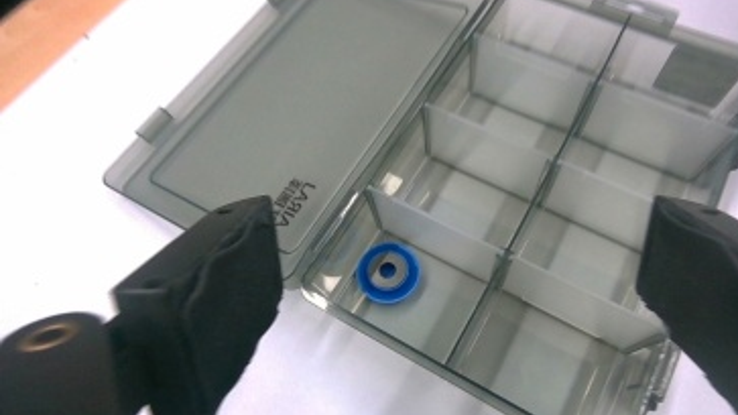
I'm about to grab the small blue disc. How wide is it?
Roughly 28 millimetres.
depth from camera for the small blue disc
It's about 209 millimetres away.
